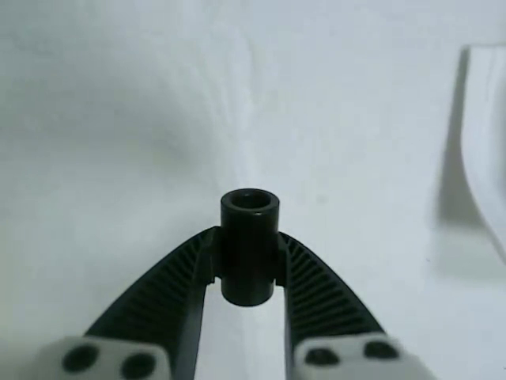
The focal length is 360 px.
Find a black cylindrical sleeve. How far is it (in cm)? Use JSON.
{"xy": [250, 212], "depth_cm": 12.1}
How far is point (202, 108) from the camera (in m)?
0.170
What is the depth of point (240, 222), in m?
0.122
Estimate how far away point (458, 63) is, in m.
0.168
